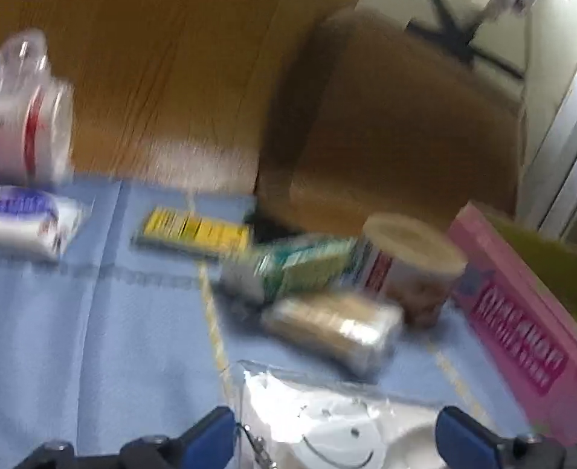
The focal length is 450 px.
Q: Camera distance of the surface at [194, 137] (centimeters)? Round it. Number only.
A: 50
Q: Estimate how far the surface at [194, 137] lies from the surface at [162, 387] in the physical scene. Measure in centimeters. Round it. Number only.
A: 35
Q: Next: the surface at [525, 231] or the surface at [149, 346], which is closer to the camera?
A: surface at [149, 346]
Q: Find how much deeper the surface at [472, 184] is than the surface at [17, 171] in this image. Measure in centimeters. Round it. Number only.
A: 24
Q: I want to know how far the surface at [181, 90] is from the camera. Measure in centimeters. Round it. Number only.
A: 48
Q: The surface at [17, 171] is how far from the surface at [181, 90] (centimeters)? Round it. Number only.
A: 20
